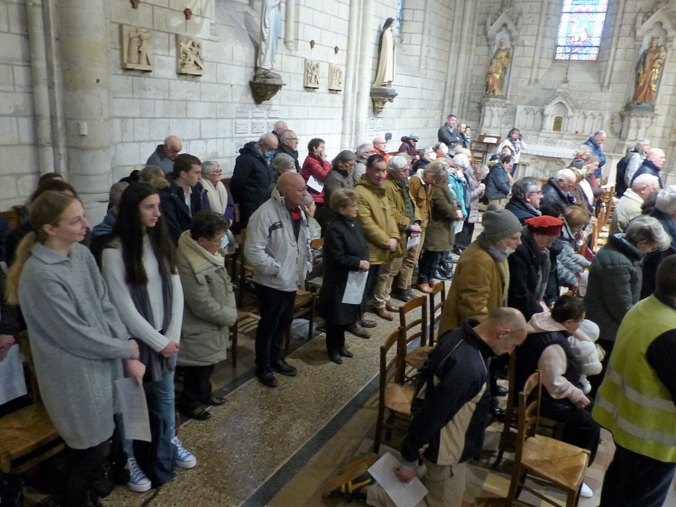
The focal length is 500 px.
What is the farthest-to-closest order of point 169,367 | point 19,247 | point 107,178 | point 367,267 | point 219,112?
1. point 219,112
2. point 107,178
3. point 367,267
4. point 169,367
5. point 19,247

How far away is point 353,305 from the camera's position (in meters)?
3.97

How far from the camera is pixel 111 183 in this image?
202 inches

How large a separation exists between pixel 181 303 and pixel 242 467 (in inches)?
40.9

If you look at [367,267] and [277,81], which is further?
[277,81]

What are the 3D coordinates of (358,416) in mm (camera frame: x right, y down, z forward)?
(141, 1137, 3484)

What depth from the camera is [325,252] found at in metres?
3.90

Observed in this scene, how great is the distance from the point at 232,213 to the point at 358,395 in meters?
2.42

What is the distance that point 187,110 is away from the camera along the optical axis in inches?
243

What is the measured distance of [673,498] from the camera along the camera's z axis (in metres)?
2.96

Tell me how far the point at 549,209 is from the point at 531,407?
2.15 meters

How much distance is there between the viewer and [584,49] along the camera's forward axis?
1387 centimetres

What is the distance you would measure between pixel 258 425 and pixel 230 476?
49cm

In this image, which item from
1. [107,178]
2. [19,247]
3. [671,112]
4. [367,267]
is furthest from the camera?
[671,112]

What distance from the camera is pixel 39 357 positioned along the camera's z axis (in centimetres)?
205

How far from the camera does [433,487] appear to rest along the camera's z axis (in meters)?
2.35

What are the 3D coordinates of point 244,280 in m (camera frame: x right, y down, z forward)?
(-0.89, 0.26, 4.73)

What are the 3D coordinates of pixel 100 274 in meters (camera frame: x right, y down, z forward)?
(-1.06, 0.09, 2.22)

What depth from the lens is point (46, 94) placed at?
4.51 metres

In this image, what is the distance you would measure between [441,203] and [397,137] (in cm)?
696

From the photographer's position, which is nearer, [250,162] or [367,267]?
[367,267]

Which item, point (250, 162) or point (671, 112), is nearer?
point (250, 162)

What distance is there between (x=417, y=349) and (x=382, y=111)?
26.9 ft
